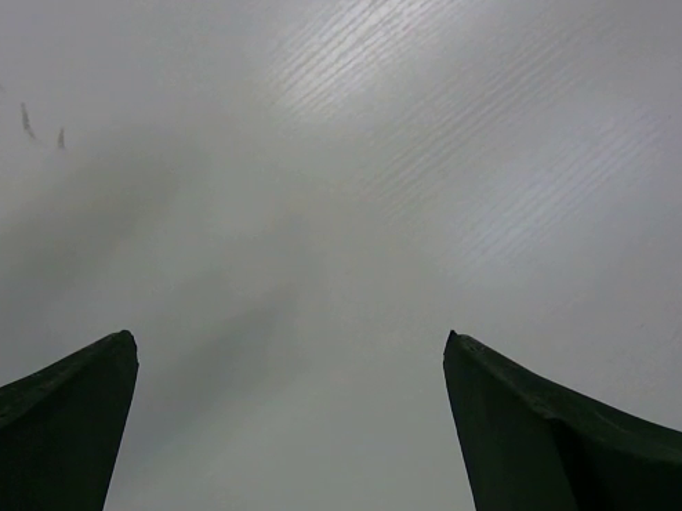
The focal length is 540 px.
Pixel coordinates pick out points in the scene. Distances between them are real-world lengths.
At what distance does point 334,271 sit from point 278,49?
0.379 feet

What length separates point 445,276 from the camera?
30.6 centimetres

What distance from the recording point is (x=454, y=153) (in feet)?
0.954

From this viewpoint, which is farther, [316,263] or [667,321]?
[667,321]

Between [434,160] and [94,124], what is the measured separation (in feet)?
0.562

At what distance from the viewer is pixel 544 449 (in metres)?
0.087

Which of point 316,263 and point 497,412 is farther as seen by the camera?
point 316,263

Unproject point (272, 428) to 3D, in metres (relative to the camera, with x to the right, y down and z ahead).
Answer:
(-0.040, 0.101, 0.310)

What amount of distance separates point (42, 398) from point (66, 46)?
208 millimetres

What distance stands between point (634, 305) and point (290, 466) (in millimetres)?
228

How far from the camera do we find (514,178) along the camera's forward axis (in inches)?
11.81

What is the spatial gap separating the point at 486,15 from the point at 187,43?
14.8cm

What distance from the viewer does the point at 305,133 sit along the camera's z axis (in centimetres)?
27.5

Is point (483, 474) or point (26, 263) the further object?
point (26, 263)

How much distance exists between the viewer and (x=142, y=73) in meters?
0.255

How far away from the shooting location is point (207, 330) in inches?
11.40

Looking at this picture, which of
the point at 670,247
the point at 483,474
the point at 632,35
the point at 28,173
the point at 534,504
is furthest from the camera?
the point at 670,247

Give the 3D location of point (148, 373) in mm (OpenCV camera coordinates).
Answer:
(-106, 65, 289)

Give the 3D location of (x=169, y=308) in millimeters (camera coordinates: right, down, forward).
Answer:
(-92, 28, 283)

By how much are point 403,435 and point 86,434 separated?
24.3cm

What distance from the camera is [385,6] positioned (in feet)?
0.879

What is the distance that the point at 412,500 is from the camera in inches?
13.34

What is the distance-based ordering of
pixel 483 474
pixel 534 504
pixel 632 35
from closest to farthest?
pixel 534 504 < pixel 483 474 < pixel 632 35
